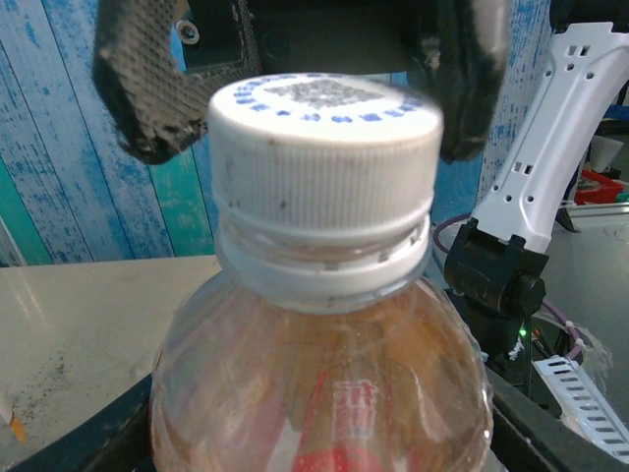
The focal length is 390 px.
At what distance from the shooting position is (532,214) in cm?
33.7

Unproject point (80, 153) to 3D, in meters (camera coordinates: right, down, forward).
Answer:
(-0.395, -0.138, 0.636)

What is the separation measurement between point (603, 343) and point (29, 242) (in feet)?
3.04

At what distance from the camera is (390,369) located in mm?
61

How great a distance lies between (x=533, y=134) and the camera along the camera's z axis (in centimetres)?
34.1

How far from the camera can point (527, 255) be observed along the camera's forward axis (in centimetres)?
33.9

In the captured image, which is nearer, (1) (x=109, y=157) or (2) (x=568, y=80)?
(2) (x=568, y=80)

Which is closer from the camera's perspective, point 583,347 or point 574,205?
point 583,347

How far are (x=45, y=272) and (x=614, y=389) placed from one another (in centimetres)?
80.7

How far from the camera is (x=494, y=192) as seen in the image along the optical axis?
363 millimetres

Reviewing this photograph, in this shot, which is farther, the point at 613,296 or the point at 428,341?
the point at 613,296

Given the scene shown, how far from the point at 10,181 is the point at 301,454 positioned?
0.82 m

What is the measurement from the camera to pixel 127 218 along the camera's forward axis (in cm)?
69.4

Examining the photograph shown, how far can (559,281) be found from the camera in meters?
0.54

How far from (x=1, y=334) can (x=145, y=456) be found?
1.973 feet

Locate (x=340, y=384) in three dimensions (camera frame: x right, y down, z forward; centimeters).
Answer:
(0.4, 2.3, 5.8)

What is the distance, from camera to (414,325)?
0.07 meters

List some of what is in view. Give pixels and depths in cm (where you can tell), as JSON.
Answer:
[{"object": "white cap", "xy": [324, 147]}, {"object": "amber bottle", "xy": [324, 394], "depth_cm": 5.8}]
